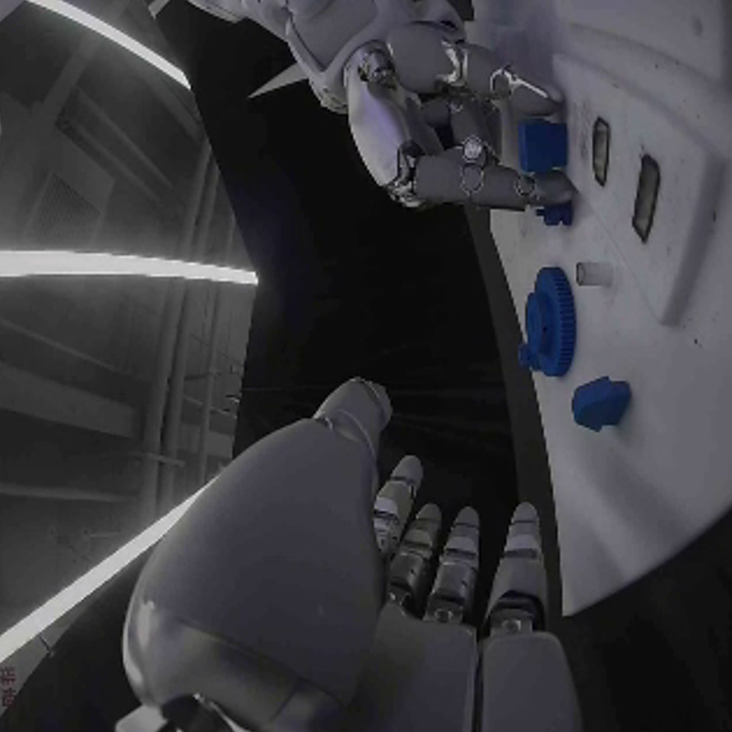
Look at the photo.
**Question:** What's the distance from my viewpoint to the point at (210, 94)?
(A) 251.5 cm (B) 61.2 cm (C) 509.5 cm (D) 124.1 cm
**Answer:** D

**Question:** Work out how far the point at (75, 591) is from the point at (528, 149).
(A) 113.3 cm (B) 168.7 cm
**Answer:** B

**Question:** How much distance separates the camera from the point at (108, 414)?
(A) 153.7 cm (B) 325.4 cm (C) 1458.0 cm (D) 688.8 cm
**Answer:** A

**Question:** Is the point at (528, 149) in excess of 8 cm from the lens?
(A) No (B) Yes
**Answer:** B

